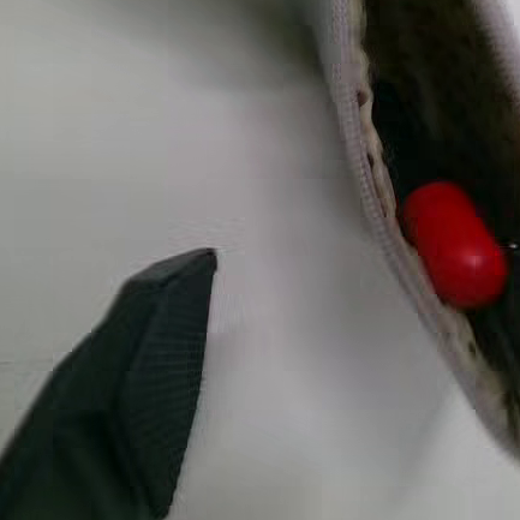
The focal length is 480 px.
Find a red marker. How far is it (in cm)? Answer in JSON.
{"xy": [454, 243], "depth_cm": 9.7}
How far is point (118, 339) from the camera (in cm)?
6.4
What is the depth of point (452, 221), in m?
0.100
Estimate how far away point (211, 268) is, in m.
0.097
